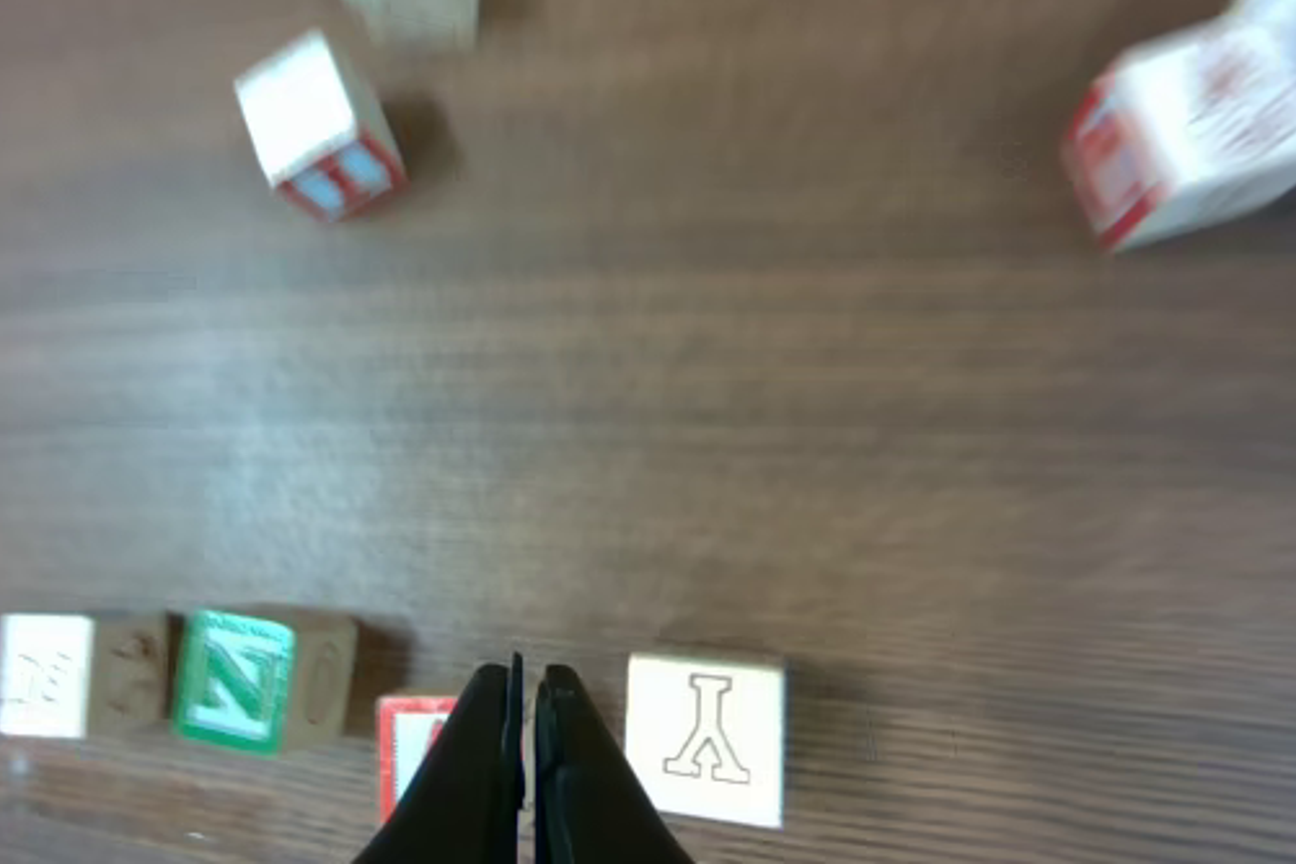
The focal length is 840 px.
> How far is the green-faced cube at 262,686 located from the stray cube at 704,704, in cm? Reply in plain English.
The actual distance between the green-faced cube at 262,686 and the stray cube at 704,704 is close to 10.1 centimetres.
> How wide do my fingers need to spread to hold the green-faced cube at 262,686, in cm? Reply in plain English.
A gripper closing on the green-faced cube at 262,686 needs an opening of about 4.1 centimetres.
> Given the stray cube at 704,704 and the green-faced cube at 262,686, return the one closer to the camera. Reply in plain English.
In the comparison between the stray cube at 704,704 and the green-faced cube at 262,686, the closer to the camera is the stray cube.
